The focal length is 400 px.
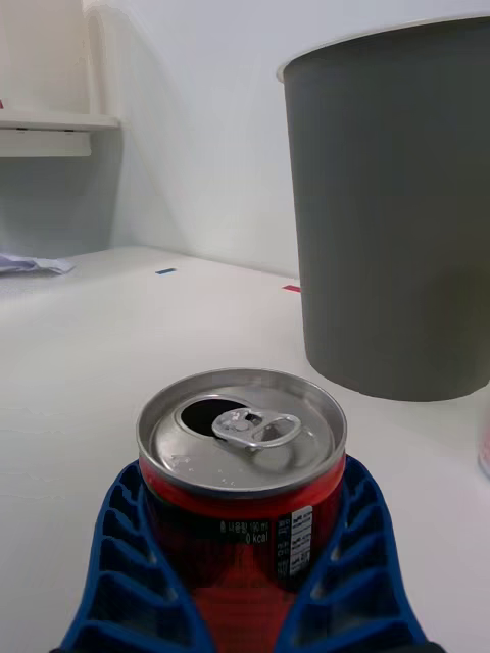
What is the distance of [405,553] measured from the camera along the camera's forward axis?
0.588 ft

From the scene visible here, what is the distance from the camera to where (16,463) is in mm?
246

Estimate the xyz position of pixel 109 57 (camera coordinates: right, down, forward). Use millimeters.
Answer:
(-265, -535, 784)

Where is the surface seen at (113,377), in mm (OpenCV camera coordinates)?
(-111, 43, 343)

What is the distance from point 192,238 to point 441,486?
0.654 metres

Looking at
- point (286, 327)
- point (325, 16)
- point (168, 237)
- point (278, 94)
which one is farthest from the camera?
point (168, 237)

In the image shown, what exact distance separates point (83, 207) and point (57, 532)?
38.27 inches

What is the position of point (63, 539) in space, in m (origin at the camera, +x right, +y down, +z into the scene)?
(-0.088, 0.104, 0.194)

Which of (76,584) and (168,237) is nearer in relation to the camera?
(76,584)

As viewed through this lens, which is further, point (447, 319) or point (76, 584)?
point (447, 319)

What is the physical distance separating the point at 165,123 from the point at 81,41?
0.861ft

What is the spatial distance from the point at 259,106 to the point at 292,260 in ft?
0.751

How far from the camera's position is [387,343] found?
0.277 metres

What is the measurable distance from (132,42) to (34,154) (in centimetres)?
29.6

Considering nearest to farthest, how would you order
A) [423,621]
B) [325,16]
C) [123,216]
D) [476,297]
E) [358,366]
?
[423,621], [476,297], [358,366], [325,16], [123,216]

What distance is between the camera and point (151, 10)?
0.671 metres

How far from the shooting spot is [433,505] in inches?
7.99

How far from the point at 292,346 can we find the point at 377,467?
172 millimetres

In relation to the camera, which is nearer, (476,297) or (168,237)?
(476,297)

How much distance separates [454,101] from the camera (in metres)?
0.204

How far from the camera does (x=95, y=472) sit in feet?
0.773

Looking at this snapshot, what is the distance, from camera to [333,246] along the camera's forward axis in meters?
0.274

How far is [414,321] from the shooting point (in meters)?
0.264
